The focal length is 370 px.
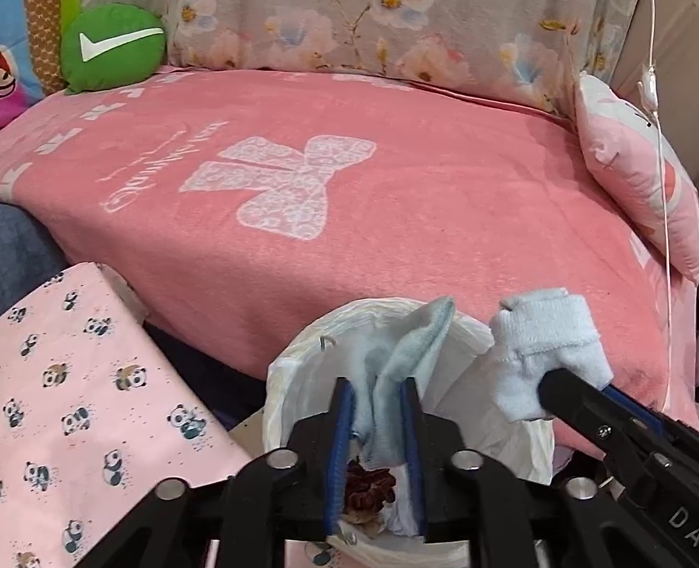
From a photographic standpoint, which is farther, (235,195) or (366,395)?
(235,195)

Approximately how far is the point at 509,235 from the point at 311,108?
1.486 ft

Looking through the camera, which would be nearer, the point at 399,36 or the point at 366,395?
the point at 366,395

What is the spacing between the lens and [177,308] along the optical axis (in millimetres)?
480

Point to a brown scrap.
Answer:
[371, 488]

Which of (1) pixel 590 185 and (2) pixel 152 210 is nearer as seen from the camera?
(2) pixel 152 210

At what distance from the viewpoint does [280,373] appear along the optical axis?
301mm

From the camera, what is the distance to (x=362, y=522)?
371 mm

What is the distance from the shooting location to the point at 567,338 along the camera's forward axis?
12.8cm

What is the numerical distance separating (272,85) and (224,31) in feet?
0.98

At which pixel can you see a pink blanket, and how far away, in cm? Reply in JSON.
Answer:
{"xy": [371, 188], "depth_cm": 47.9}

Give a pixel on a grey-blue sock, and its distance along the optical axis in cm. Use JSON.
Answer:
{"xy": [407, 346], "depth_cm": 12.9}

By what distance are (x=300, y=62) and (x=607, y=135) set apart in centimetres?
76.1

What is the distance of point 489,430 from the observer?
352 millimetres

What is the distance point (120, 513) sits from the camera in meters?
0.22

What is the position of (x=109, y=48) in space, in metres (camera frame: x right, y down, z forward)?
(-0.712, -0.683, 0.752)

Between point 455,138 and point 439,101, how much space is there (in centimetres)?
21.0

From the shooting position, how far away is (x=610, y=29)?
1.705 ft

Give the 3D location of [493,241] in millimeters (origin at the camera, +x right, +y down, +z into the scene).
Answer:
(174, -53, 427)

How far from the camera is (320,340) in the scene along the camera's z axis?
334mm

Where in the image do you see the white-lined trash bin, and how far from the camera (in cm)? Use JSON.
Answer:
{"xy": [298, 376], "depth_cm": 31.4}
